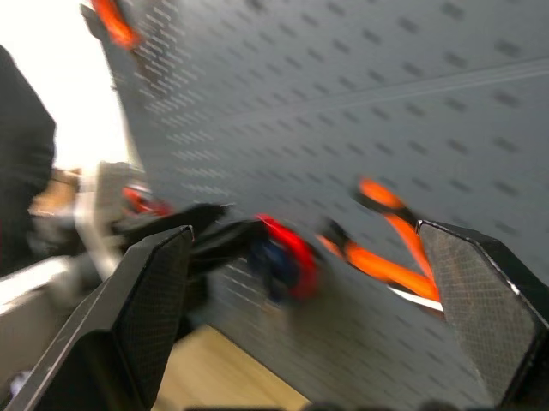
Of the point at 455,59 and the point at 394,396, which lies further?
the point at 394,396

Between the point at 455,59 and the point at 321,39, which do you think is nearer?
the point at 455,59

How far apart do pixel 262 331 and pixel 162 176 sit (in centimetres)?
29.1

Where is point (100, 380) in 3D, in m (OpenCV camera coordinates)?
(-0.032, 0.032, 0.062)

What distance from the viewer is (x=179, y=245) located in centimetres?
9.5

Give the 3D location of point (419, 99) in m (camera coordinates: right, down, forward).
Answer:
(0.092, -0.067, 0.208)

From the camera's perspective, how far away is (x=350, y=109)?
0.247m

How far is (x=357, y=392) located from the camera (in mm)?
366

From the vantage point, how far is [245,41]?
0.981 feet

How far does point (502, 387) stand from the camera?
0.069 metres

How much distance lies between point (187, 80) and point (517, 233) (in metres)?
0.352

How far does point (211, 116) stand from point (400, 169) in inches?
9.09

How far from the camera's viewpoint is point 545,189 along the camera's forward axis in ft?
0.589

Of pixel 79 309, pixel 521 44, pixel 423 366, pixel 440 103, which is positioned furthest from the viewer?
pixel 423 366

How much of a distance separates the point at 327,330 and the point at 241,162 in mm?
205

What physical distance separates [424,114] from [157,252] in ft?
0.626

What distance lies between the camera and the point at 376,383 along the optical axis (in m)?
0.336

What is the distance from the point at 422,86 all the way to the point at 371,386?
0.295 metres

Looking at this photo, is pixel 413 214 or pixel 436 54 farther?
pixel 413 214

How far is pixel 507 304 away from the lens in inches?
2.64

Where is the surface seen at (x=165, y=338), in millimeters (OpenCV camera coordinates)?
(-26, 32, 81)

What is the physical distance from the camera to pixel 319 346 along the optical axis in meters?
0.386

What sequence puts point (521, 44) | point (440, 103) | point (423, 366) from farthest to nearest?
point (423, 366) > point (440, 103) > point (521, 44)
